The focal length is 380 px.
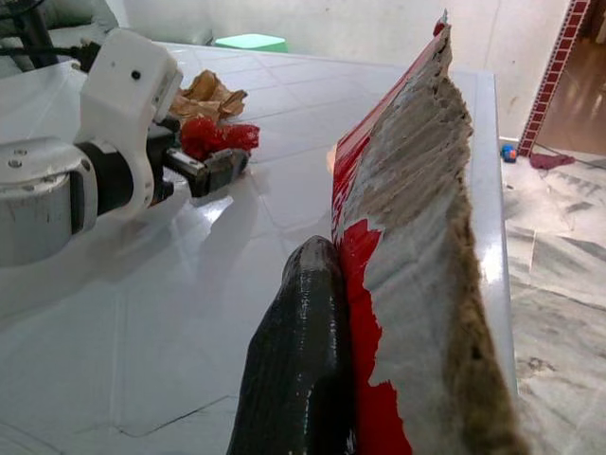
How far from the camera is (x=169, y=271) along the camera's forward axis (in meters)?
0.257

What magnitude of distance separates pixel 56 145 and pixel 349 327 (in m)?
0.211

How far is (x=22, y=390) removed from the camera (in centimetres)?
18.9

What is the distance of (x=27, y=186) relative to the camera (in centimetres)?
18.9

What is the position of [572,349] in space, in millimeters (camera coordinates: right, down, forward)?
(729, 342, 1034)

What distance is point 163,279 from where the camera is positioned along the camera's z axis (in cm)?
25.1

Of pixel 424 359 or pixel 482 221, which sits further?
pixel 482 221

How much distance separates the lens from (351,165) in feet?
0.351

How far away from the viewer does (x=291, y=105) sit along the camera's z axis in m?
0.531

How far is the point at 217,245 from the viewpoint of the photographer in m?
0.281

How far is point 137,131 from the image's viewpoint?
0.239m

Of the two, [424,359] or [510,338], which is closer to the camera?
[424,359]

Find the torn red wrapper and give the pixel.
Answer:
(408,255)

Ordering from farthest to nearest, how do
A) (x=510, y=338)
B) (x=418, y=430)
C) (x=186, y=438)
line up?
(x=510, y=338)
(x=186, y=438)
(x=418, y=430)

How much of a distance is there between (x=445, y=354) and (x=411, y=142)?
43 millimetres

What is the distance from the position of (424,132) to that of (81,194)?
203 millimetres

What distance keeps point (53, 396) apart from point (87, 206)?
0.100 m

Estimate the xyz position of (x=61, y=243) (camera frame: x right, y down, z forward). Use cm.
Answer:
(-13.5, 1.2, 21.6)
